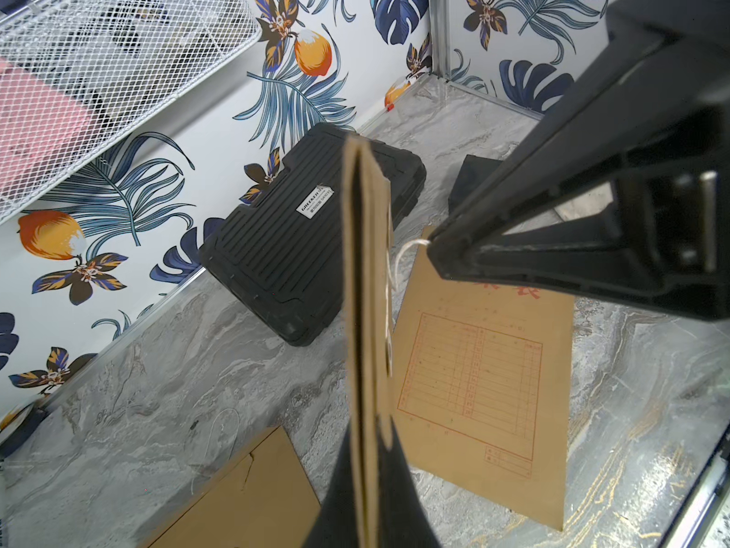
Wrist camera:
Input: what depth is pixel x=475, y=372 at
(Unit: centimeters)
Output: roughly 42.3 centimeters
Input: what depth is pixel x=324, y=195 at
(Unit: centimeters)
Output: roughly 53.5 centimeters
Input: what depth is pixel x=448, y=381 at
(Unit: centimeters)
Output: roughly 42.6 centimeters
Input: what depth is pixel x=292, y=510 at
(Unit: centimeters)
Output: roughly 40.6 centimeters
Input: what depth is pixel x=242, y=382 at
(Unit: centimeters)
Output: roughly 50.3 centimeters
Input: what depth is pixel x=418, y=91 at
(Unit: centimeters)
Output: roughly 73.2 centimeters
